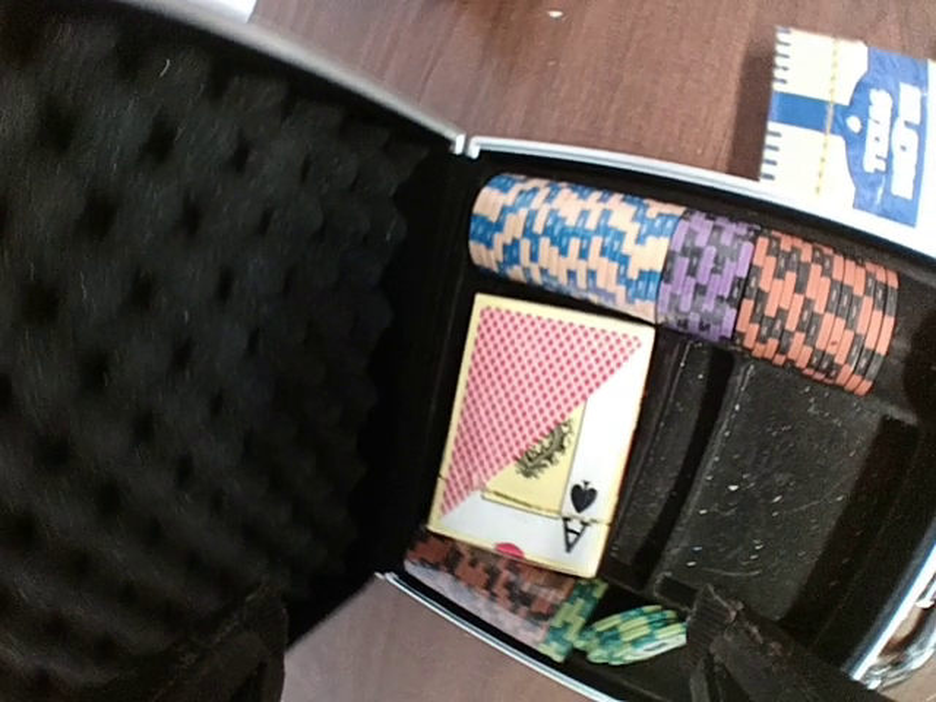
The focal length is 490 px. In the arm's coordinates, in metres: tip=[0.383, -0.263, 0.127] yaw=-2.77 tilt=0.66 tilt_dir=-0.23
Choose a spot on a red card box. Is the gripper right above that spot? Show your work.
Red card box: at (540, 433)
Where the gripper would land: (618, 500)
Offset right in the image ≈ -0.029 m
Offset up in the image ≈ 0.022 m
Image right, in the arm's axes = (cos(yaw), sin(yaw)) = (cos(-2.77), sin(-2.77)) = (-0.932, -0.363)
Image up, in the arm's axes = (-sin(yaw), cos(yaw)) = (0.363, -0.932)
Move = offset right · image right + offset up · image up = -0.029 · (-0.932, -0.363) + 0.022 · (0.363, -0.932) = (0.035, -0.010) m
Goal = tip + move = (0.383, -0.263) + (0.035, -0.010) = (0.418, -0.273) m
Distance to move = √(0.035² + (-0.010)²) = 0.036 m
Lined up (within 0.02 m)? 0.036 ≥ 0.02, so no
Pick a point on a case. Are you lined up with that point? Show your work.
Case: at (505, 641)
Where the gripper would land: (618, 500)
Offset right in the image ≈ -0.045 m
Offset up in the image ≈ -0.076 m
Image right, in the arm's axes = (cos(yaw), sin(yaw)) = (cos(-2.77), sin(-2.77)) = (-0.932, -0.363)
Image up, in the arm's axes = (-sin(yaw), cos(yaw)) = (0.363, -0.932)
Move = offset right · image right + offset up · image up = -0.045 · (-0.932, -0.363) + (-0.076) · (0.363, -0.932) = (0.014, 0.087) m
Goal = tip + move = (0.383, -0.263) + (0.014, 0.087) = (0.397, -0.176) m
Distance to move = √(0.014² + 0.087²) = 0.088 m
Lined up (within 0.02 m)? 0.088 ≥ 0.02, so no
